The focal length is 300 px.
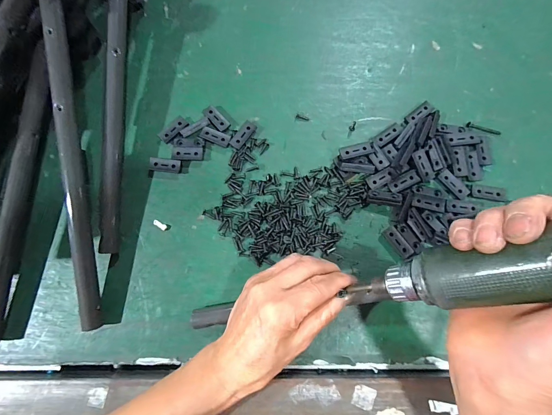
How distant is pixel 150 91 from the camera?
1.163ft

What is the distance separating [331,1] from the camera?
1.241 ft

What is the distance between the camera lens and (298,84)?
35.3cm

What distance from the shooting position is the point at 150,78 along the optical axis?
14.09 inches

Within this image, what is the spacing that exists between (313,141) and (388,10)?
0.207m

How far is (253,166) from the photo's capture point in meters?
0.335

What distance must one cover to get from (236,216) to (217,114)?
0.398 ft

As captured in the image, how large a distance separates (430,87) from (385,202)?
0.161 meters

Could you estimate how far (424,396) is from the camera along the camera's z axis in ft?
0.896

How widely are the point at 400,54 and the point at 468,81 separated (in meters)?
0.087

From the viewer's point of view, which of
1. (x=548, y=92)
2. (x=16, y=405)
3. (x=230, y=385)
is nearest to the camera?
(x=230, y=385)

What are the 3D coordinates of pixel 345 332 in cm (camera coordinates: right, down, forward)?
(6.9, 12.3, 29.3)

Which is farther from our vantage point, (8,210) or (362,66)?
(362,66)

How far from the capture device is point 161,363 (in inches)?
11.72

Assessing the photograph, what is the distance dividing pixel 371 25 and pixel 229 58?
185 millimetres

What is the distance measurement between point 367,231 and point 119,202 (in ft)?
0.885

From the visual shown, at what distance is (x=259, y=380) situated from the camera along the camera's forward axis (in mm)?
230

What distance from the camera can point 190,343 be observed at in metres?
0.297

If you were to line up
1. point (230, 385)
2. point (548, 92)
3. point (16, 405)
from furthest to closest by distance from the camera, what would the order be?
point (548, 92), point (16, 405), point (230, 385)

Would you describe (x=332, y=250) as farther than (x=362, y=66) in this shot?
No

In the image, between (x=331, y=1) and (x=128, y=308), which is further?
(x=331, y=1)

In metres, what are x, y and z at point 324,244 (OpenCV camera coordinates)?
(0.052, 0.039, 0.312)

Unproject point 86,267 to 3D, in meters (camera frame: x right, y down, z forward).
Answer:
(-0.186, 0.058, 0.294)
